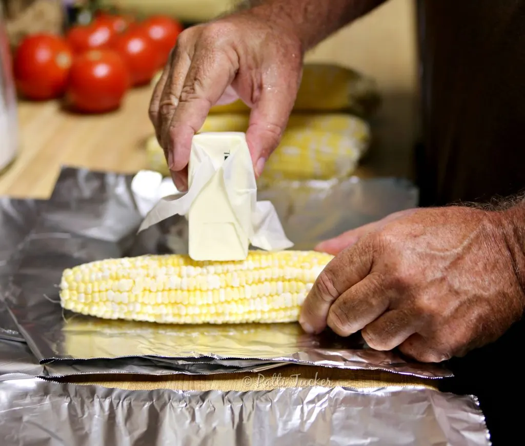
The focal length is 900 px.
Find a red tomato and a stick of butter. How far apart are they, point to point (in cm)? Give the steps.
Red tomato: at (42, 66), depth ~ 86.1 cm
Stick of butter: at (219, 202), depth ~ 57.5 cm
Difference in the image plane ~ 22.7 cm
Depth difference = 86.1 - 57.5 = 28.6 cm
Straight-line distance = sqrt(difference in the image plane**2 + depth difference**2) = sqrt(22.7**2 + 28.6**2) = 36.5 cm
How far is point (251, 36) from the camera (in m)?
0.616
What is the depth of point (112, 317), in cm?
58.2
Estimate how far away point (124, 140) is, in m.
0.825
